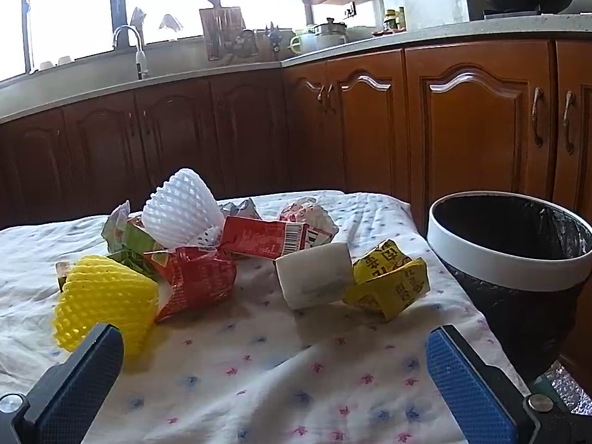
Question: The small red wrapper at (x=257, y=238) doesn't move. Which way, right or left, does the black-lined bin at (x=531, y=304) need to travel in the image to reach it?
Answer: Left.

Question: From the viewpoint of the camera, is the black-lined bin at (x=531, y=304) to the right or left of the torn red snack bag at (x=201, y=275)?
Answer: Right.

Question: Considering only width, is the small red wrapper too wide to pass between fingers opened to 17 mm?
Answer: Yes.

